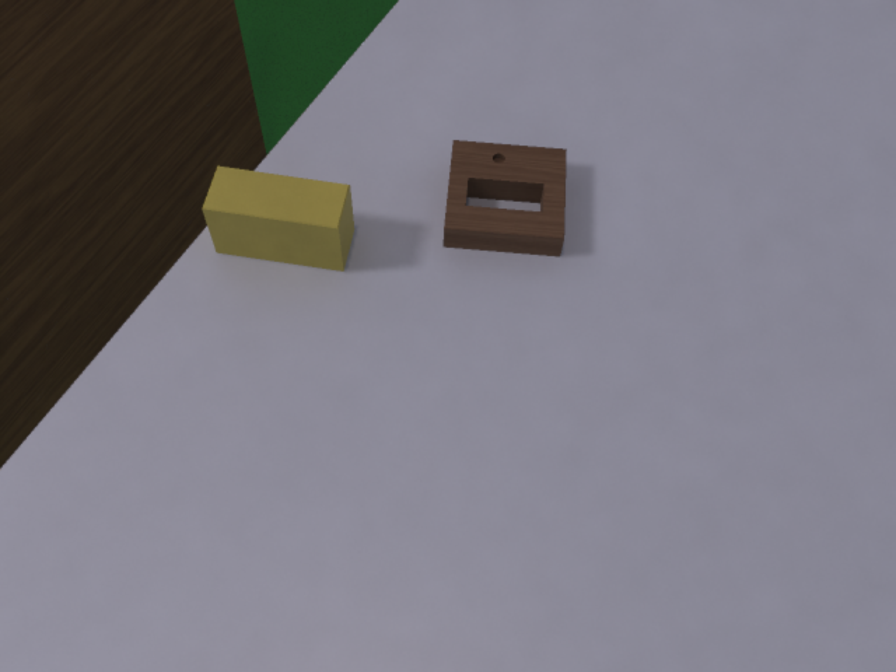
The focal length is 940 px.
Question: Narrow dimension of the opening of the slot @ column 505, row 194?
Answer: ~0.9 in

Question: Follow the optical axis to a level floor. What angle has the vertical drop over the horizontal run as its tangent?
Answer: ~60 degrees

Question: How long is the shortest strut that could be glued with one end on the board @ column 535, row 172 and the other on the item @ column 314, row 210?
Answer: ~2.2 in

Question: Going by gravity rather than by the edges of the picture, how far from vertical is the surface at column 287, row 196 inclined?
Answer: ~90 degrees

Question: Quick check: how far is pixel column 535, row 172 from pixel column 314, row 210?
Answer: ~5.7 in

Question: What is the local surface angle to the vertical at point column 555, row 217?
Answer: ~90 degrees

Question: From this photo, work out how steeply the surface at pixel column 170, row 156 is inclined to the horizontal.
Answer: ~90 degrees

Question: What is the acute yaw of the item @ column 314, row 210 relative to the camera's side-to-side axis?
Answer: ~9 degrees

